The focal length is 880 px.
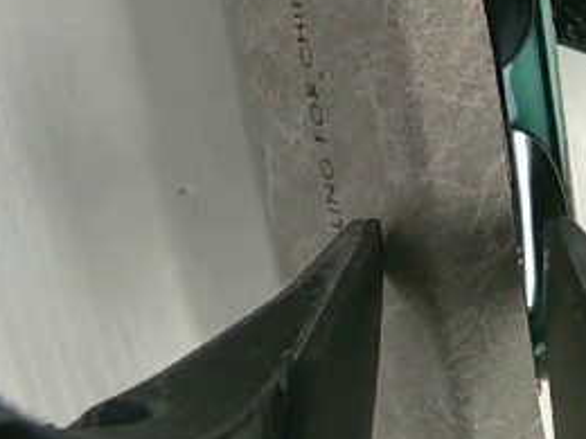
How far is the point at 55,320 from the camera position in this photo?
0.669ft

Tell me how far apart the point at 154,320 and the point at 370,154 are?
0.262ft

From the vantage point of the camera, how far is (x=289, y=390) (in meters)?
0.085

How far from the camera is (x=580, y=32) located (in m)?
0.213

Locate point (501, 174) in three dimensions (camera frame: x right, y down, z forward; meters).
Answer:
(0.035, -0.007, 0.145)

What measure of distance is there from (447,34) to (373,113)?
19mm

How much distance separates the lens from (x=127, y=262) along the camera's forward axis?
0.206 metres

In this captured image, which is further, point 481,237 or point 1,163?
point 1,163

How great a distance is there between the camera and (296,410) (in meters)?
0.077

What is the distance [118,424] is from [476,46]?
9.0 cm

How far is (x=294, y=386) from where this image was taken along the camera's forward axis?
0.086 m

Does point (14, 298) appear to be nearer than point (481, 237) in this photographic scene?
No

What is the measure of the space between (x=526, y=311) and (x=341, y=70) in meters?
0.053

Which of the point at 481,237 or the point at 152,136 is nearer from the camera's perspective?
the point at 481,237

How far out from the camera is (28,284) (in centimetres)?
20.1

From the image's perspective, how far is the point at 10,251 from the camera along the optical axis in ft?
0.651

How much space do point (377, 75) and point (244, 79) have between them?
6.8cm

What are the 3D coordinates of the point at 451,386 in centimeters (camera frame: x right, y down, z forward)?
(2.7, 2.8, 15.1)

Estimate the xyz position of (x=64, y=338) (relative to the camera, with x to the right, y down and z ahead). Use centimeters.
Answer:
(-4.7, 2.5, 20.5)

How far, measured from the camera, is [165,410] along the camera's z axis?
0.257 feet

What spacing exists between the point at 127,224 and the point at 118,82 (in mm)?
31
